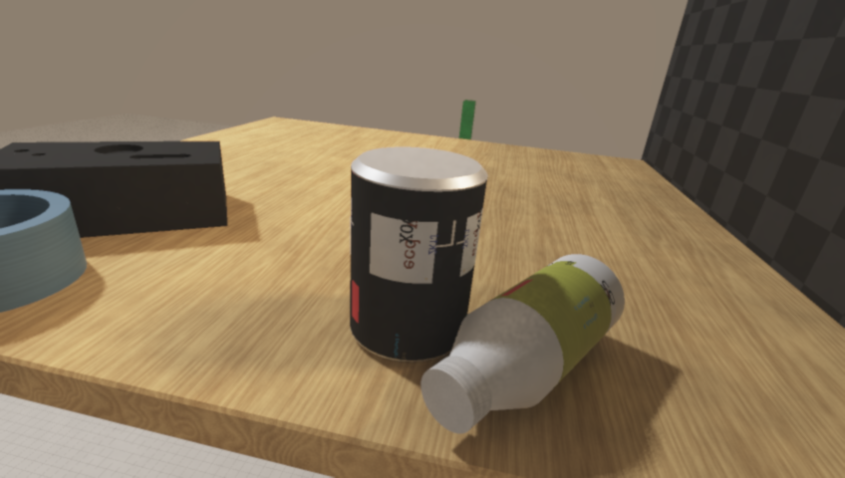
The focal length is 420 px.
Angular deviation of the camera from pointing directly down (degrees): 66 deg
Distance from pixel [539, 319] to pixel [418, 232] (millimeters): 72 mm
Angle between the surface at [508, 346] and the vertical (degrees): 54 deg
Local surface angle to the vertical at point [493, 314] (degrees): 61 deg
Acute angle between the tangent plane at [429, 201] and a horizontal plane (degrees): 90 deg
